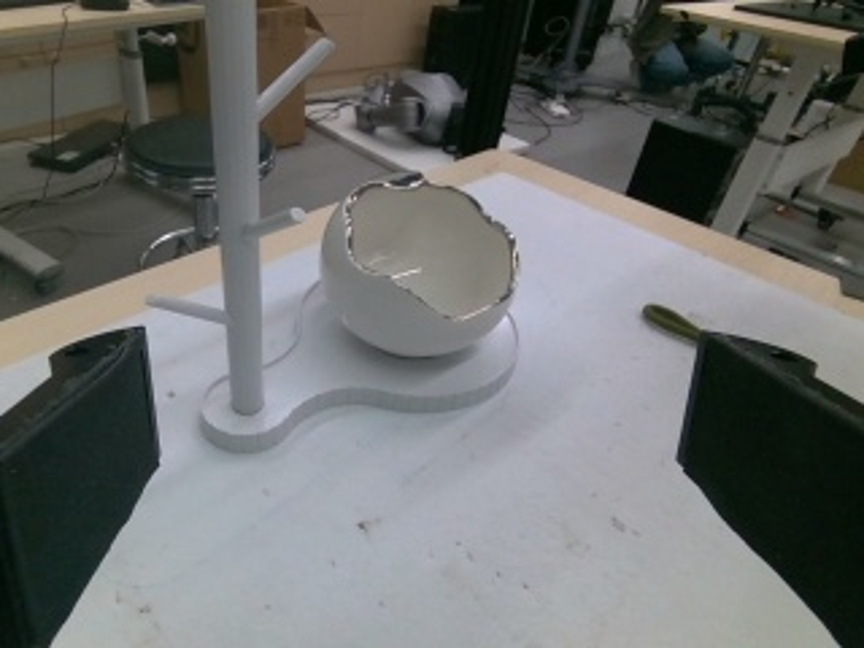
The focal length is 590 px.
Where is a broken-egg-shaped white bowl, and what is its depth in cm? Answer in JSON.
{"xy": [417, 252], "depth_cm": 44.1}
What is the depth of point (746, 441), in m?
0.076
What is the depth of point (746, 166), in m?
1.925
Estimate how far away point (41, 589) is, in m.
0.064
